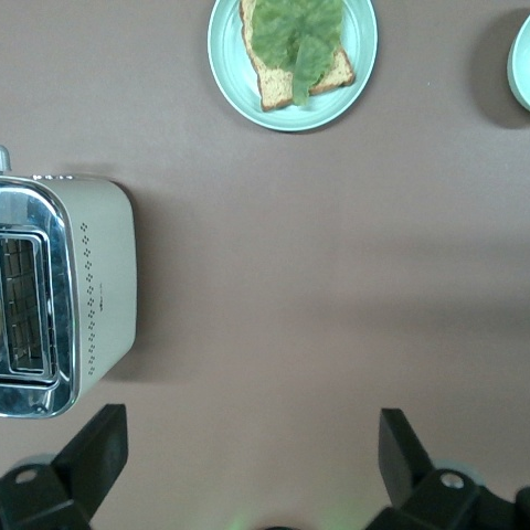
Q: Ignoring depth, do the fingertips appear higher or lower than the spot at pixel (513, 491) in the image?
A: higher
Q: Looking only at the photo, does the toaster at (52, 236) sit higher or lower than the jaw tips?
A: higher
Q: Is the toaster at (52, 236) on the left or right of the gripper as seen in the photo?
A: left
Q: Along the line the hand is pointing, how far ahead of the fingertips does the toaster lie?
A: ~25.1 centimetres
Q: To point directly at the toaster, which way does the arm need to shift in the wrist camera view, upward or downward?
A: up
